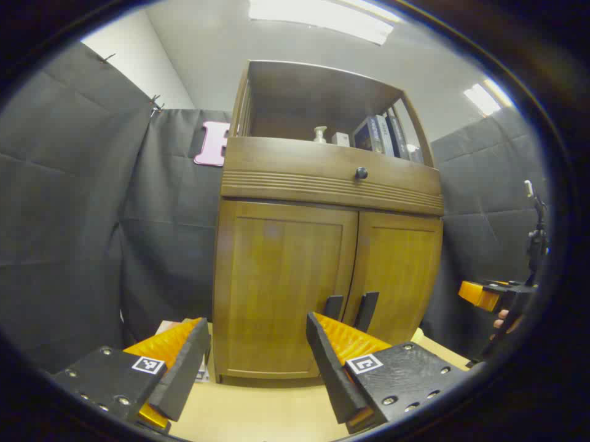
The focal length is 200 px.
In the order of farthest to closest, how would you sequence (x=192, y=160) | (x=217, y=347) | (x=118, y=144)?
(x=192, y=160)
(x=118, y=144)
(x=217, y=347)

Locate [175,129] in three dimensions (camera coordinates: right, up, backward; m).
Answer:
(-0.814, 0.765, -1.074)

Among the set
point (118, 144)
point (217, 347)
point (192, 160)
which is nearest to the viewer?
point (217, 347)

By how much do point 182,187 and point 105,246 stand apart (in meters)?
0.627

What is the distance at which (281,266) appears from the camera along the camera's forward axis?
0.385m

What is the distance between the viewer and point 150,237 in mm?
934

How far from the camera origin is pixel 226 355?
1.190 feet

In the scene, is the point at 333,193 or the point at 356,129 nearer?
the point at 333,193

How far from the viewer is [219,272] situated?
0.368 metres

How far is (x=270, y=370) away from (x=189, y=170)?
4.097ft

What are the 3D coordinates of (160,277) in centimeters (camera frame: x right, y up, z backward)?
(-79.9, -39.4, -93.7)

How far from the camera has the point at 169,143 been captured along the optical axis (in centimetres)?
105.1

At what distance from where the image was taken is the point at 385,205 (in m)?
0.418

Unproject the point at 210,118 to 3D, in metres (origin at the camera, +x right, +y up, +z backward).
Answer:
(-0.580, 0.875, -1.173)

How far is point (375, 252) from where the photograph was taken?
408mm

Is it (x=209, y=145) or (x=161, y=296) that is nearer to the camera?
(x=161, y=296)

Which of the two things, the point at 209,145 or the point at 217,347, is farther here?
the point at 209,145

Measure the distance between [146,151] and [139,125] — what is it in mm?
247

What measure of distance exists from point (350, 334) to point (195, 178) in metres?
1.243

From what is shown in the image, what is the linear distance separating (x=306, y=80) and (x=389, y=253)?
0.739 m

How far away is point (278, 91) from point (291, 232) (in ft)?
2.395

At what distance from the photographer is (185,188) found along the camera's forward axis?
1.061 meters

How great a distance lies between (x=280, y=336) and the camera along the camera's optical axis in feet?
1.251
